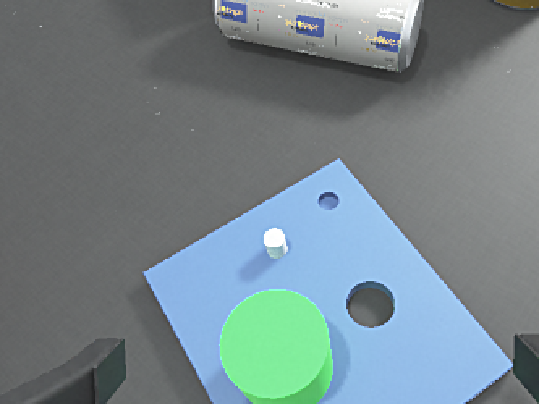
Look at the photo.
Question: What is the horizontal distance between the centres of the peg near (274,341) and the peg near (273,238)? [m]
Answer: 0.065 m

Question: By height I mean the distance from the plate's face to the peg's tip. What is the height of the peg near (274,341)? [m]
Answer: 0.045 m

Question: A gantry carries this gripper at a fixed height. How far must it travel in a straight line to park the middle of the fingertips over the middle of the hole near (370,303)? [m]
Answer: 0.061 m

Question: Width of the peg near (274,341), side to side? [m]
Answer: 0.046 m

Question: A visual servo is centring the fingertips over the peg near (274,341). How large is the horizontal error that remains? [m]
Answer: 0.035 m

